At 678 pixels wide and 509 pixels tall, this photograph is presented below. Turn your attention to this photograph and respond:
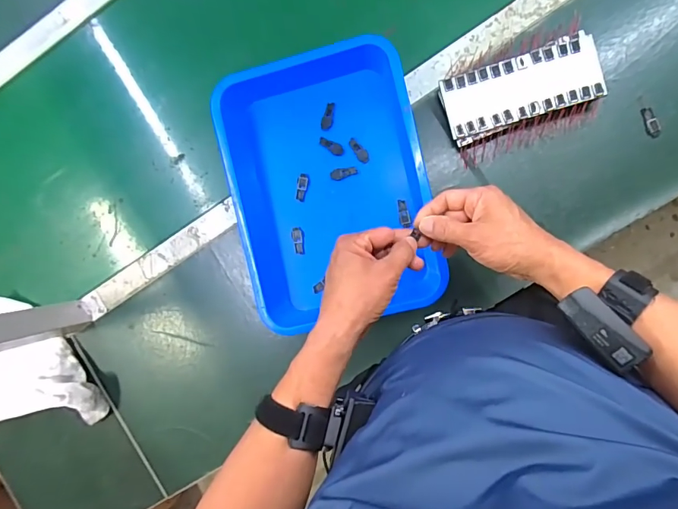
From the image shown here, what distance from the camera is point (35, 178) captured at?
780mm

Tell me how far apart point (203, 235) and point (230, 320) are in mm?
138

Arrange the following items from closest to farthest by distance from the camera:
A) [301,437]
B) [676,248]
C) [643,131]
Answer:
1. [301,437]
2. [643,131]
3. [676,248]

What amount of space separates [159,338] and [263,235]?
22.4 centimetres

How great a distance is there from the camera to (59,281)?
75.0cm

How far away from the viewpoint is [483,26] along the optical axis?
0.572 m

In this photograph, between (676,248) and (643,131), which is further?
(676,248)

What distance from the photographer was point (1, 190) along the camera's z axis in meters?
0.768

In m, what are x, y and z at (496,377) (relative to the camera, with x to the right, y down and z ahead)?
(0.113, 0.088, 0.295)

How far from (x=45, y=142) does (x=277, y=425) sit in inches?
26.89

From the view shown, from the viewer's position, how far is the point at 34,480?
2.414 feet

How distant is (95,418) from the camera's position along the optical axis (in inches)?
26.80

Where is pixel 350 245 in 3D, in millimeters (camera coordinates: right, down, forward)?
(12, -9, 404)

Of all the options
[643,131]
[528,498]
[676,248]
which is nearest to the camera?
[528,498]

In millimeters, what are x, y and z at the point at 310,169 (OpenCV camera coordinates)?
(-38, -122, 620)

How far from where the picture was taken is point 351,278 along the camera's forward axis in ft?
1.273

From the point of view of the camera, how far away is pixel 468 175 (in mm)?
578

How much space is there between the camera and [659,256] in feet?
3.807

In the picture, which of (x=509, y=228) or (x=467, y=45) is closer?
(x=509, y=228)

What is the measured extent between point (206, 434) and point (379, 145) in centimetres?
50.3

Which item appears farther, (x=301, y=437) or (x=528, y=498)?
(x=301, y=437)

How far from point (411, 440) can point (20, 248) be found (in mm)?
752

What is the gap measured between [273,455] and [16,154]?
709 millimetres
